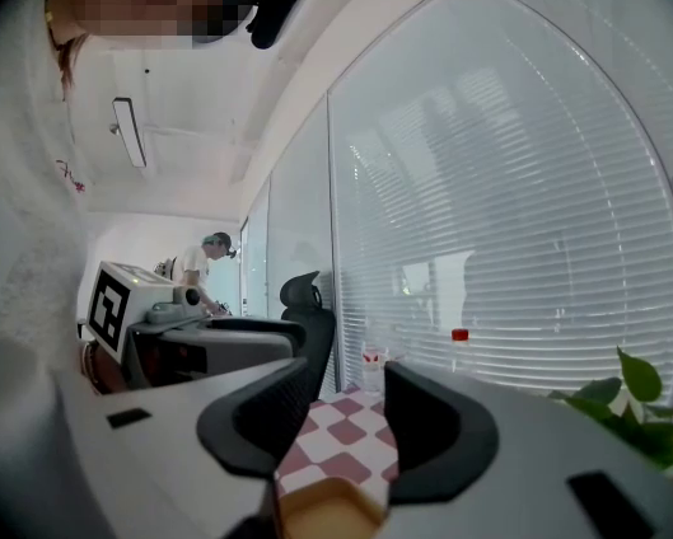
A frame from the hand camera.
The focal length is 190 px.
For this image, determine the depth of the spot at (487,257). (Unit: m)
0.37 metres.
For this image, determine the depth of the spot at (194,179). (Unit: m)
3.06 metres.
For this image, determine the depth of the spot at (228,214). (Unit: m)
3.45 metres.
For this image, determine the depth of the spot at (187,190). (Unit: m)
3.00 metres.
For this image, determine the depth of the spot at (285,215). (Unit: m)
1.41 metres.
For this image, determine the depth of the spot at (238,300). (Unit: m)
3.40 metres.
